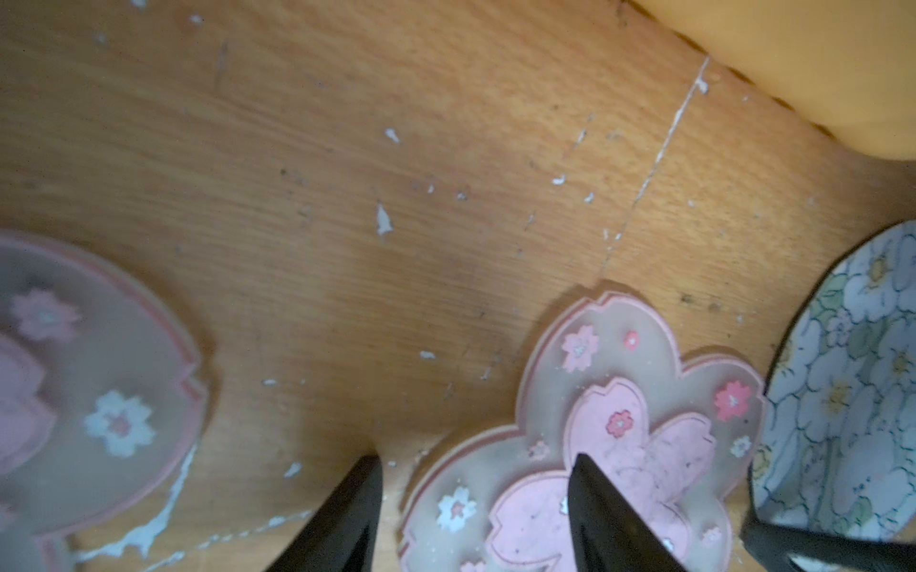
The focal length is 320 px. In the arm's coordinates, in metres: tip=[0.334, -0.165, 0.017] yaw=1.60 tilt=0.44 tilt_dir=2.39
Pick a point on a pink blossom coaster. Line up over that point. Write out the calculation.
Pink blossom coaster: pixel (663, 420)
Going straight down, the gripper lands at: (453, 448)
Offset right in the picture ≈ 0.085 m
Offset up in the picture ≈ -0.005 m (measured in the arm's xy plane; from this camera angle, the point appears above the landing spot)
Picture right, in the arm's axes = (cos(yaw), sin(yaw)) = (cos(1.60), sin(1.60)) = (-0.029, 1.000)
Picture up, in the arm's axes = (-sin(yaw), cos(yaw)) = (-1.000, -0.029)
Move = offset right × picture right + offset up × picture up = 0.085 × (-0.029, 1.000) + (-0.005) × (-1.000, -0.029) = (0.003, 0.085) m
New position = tip + move = (0.334, -0.165) + (0.003, 0.085) = (0.337, -0.080) m
Length of the move = √(0.003² + 0.085²) = 0.085 m
Lined up to begin with (within 0.02 m)? 0.085 ≥ 0.02, so no
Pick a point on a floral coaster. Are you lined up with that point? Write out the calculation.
Floral coaster: pixel (835, 459)
Going straight down, the gripper lands at: (453, 448)
Offset right in the picture ≈ 0.202 m
Offset up in the picture ≈ -0.047 m
Picture right, in the arm's axes = (cos(yaw), sin(yaw)) = (cos(1.60), sin(1.60)) = (-0.029, 1.000)
Picture up, in the arm's axes = (-sin(yaw), cos(yaw)) = (-1.000, -0.029)
Move = offset right × picture right + offset up × picture up = 0.202 × (-0.029, 1.000) + (-0.047) × (-1.000, -0.029) = (0.041, 0.203) m
New position = tip + move = (0.334, -0.165) + (0.041, 0.203) = (0.375, 0.038) m
Length of the move = √(0.041² + 0.203²) = 0.207 m
Lined up (within 0.02 m)? 0.207 ≥ 0.02, so no
